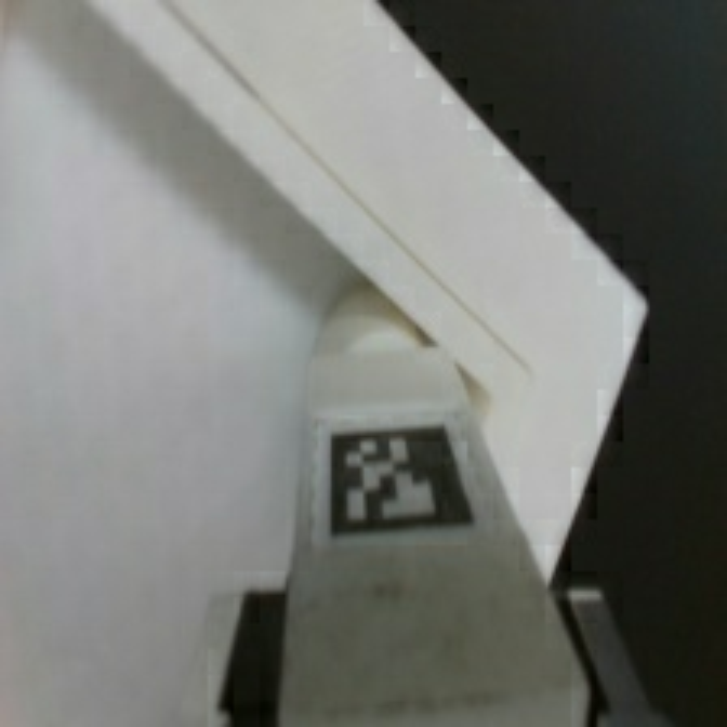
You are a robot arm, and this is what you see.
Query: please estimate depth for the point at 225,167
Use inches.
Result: 4.9 inches
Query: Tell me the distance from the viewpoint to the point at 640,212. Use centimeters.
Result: 14.2 centimeters
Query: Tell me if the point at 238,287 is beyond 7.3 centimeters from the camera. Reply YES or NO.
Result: YES
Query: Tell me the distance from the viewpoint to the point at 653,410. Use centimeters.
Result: 15.2 centimeters
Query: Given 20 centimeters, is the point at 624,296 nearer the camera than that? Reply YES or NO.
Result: YES
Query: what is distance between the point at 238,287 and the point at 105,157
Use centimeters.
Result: 3.5 centimeters
